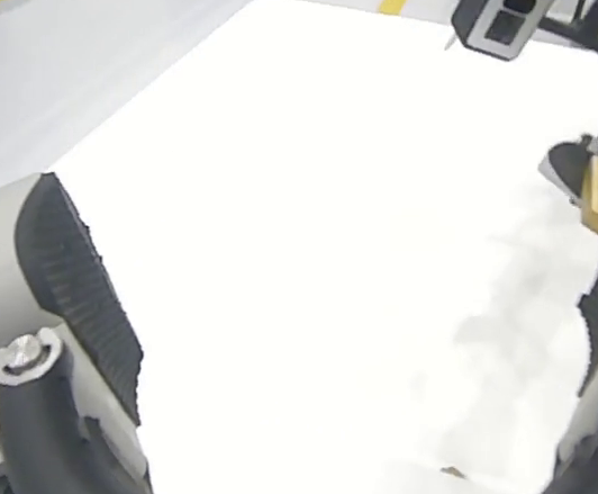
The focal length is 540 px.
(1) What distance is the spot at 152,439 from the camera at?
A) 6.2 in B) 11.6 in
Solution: B
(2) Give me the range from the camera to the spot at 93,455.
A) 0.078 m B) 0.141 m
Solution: A
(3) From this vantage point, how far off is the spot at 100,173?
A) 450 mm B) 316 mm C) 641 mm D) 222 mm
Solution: A
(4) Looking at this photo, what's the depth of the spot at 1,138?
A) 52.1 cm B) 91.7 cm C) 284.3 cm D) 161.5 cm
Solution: D
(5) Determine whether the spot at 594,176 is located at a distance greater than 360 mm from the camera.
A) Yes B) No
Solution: B
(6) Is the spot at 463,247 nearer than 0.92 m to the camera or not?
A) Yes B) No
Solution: A
